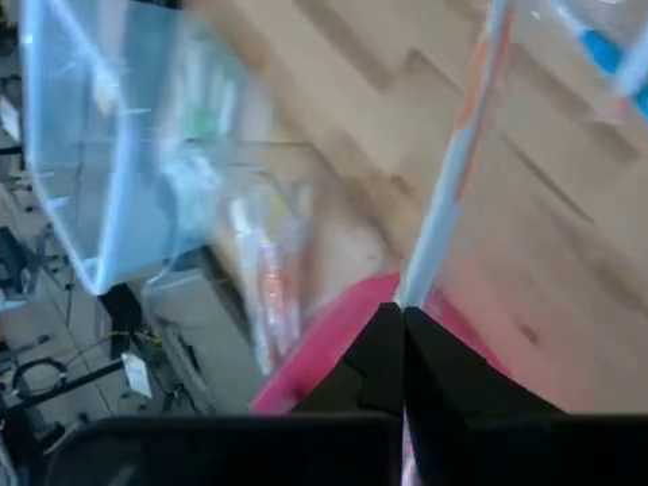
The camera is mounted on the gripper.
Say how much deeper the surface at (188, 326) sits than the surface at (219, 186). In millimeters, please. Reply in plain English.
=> 2257 millimetres more distance.
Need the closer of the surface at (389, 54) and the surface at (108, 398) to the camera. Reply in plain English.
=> The surface at (389, 54) is the nearer one.
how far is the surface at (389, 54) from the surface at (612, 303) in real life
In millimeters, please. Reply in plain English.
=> Roughly 222 millimetres.
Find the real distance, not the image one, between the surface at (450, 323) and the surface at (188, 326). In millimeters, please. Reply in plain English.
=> That's roughly 2649 millimetres.
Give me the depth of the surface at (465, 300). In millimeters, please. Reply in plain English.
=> Its depth is about 319 millimetres.
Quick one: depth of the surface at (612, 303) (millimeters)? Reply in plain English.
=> It's roughly 244 millimetres from the lens.
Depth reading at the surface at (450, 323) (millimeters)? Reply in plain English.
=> Depth: 321 millimetres.
